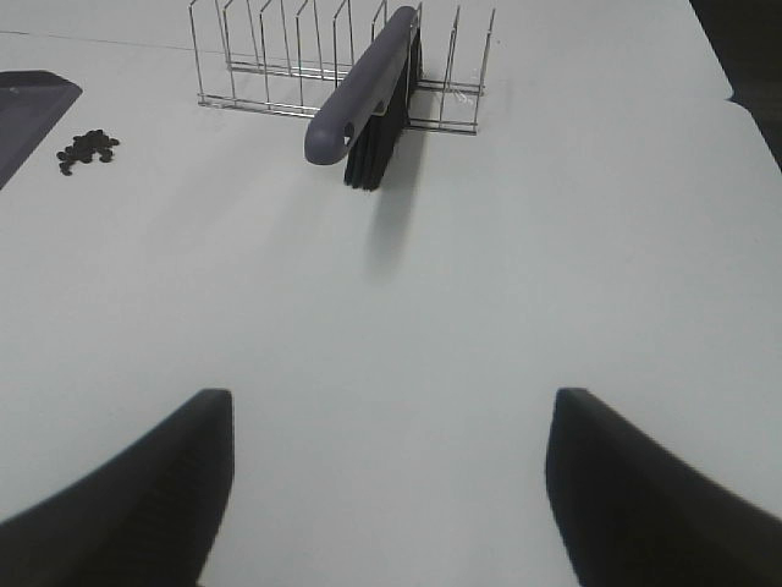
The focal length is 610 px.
What's the planar correction from the current tool axis to the brush @ (368, 92)? Report lengths in cm. No need to be exact. Spell it out.
=> left: one centimetre; up: three centimetres
How much more forward travel do the fingers need to be level with the brush @ (368, 92)? Report lengths in cm. No need to be exact. Spell it out.
=> thirty-eight centimetres
